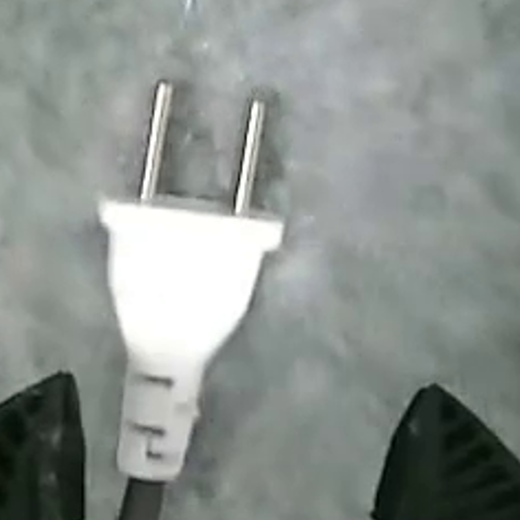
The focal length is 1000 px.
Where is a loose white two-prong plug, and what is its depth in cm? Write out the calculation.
Pixel: (181, 280)
Endpoints: (108, 250), (245, 311)
Size in pixels = sqrt((245 - 108)^2 + (311 - 250)^2) = 150 px
Physical size ≈ 2.2 cm
Distance = focal length * physical size / size in pixels = 1000 * 2.2 / 150 = 14.7 cm
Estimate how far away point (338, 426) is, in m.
0.16
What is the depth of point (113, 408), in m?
0.15
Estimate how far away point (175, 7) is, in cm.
13.7
